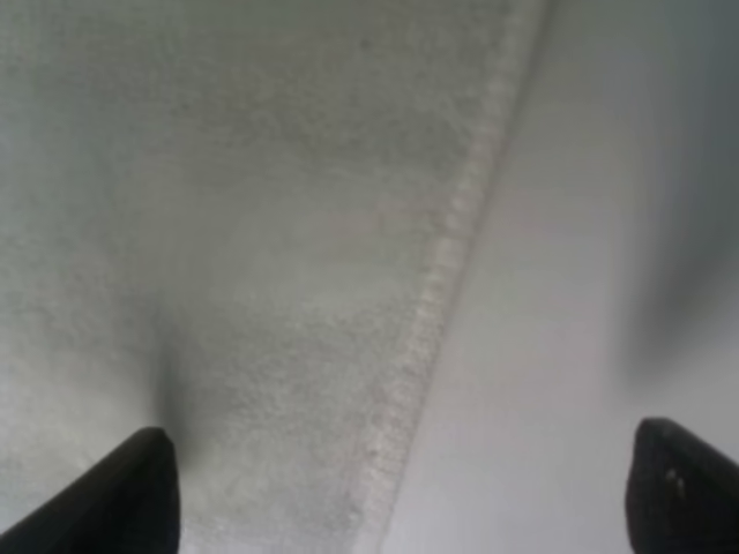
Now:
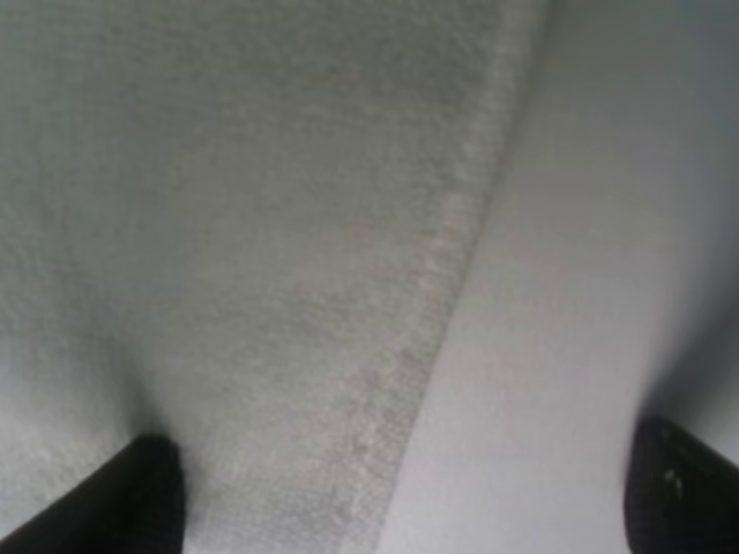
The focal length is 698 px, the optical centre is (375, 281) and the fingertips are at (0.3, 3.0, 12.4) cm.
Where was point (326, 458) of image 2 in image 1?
[339, 466]
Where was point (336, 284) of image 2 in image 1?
[346, 310]
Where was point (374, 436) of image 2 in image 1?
[383, 442]
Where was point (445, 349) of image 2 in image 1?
[441, 360]
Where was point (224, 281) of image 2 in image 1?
[254, 304]
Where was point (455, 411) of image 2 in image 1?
[450, 418]
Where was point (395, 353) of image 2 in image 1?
[397, 370]
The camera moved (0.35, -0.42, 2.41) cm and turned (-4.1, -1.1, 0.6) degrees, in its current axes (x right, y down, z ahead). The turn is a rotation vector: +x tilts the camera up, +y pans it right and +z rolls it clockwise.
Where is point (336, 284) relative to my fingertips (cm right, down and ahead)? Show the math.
In image 1: (346, 310)
Lens distortion: small
With the camera's turn undone = (346, 310) rotated by (4.1, 1.1, -0.6) degrees = (359, 260)
Disparity in y = 260 - 284 = -24 px
Pixels from centre = 260 - 281 = -21 px
Depth = (focal length * move down - pixels from centre * move ahead) / disparity = (698 * (-0.42) - (-21) * 2.41) / (-24) = (-293.16 - (-50.61)) / (-24) = -242.55 / (-24) = 10.1 cm
Right of the camera = (x - centre x) * depth / focal length = (336 - 375) * 10.1 / 698 = -0.6 cm
Down from the camera = (y - centre y) * depth / focal length = (284 - 281) * 10.1 / 698 = 0.0 cm
From the fingertips = (right, down, depth) - fingertips = (-0.6, 0.0, 10.1) - (0.3, 3.0, 12.4) = (-0.9, -3.0, -2.3) cm
If I closed now, would that point be between the fingertips? no
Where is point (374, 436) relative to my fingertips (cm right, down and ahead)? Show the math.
In image 1: (383, 442)
Lens distortion: small
With the camera's turn undone = (383, 442) rotated by (4.1, 1.1, -0.6) degrees = (398, 390)
Disparity in y = 390 - 436 = -46 px
Pixels from centre = 390 - 281 = 109 px
Depth = (focal length * move down - pixels from centre * move ahead) / disparity = (698 * (-0.42) - 109 * 2.41) / (-46) = (-293.16 - 262.69) / (-46) = -555.85 / (-46) = 12.1 cm
Right of the camera = (x - centre x) * depth / focal length = (374 - 375) * 12.1 / 698 = 0.0 cm
Down from the camera = (y - centre y) * depth / focal length = (436 - 281) * 12.1 / 698 = 2.7 cm
From the fingertips = (right, down, depth) - fingertips = (0.0, 2.7, 12.1) - (0.3, 3.0, 12.4) = (-0.3, -0.3, -0.3) cm
If I closed now, would that point be between the fingertips? yes
